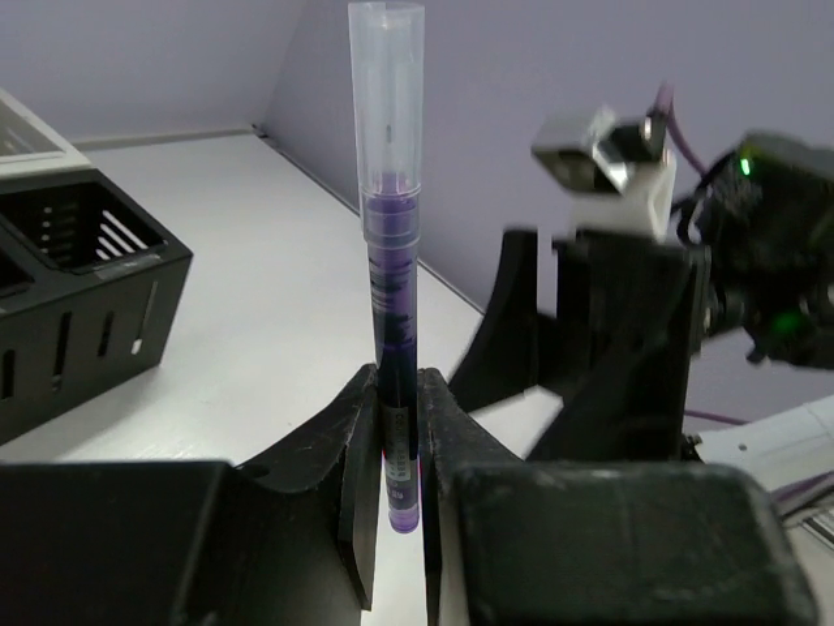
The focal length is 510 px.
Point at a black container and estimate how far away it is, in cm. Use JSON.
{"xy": [94, 273], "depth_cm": 31.5}
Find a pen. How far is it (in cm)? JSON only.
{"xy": [386, 29], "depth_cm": 8.1}
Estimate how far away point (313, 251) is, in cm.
68.3
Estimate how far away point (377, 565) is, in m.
0.41
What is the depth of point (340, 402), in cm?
11.2
